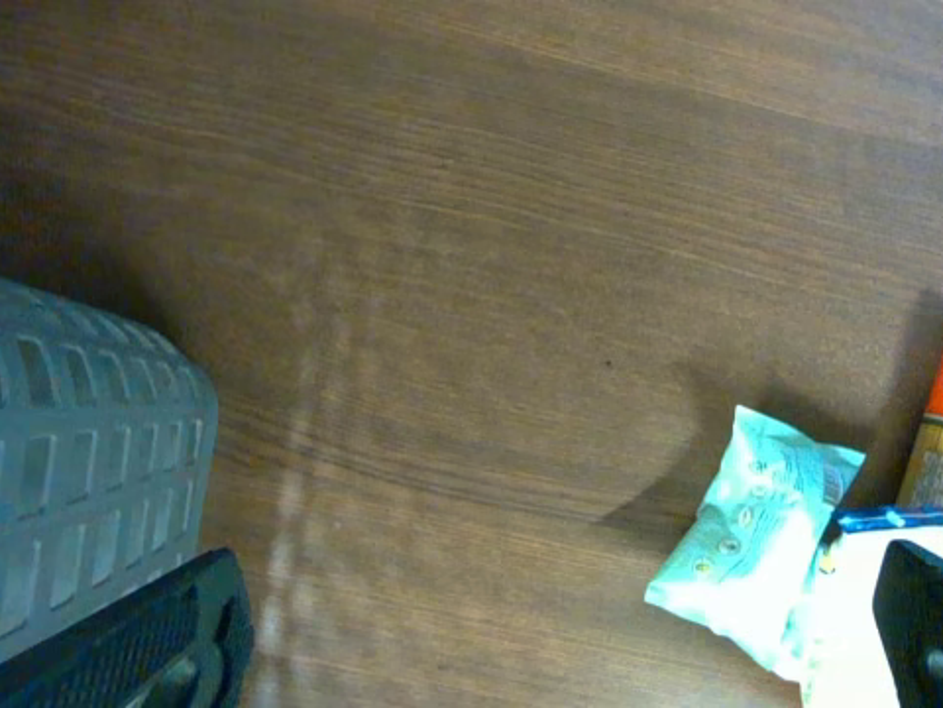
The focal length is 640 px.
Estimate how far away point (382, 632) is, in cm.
36.5
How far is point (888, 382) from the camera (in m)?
0.387
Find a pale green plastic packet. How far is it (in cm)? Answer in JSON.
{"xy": [727, 583], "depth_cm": 33.2}
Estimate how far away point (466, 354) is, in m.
0.375
